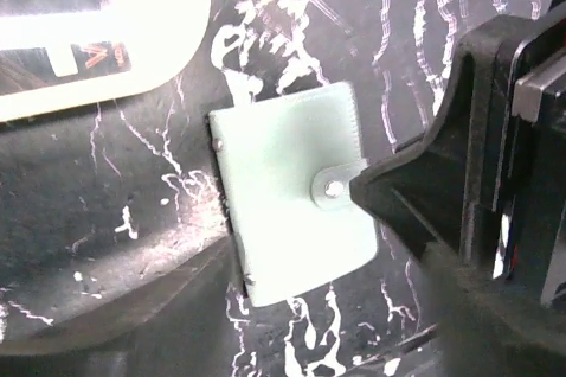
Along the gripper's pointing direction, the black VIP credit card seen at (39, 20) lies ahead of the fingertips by four inches.
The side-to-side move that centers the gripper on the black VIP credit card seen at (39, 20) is five inches to the left.
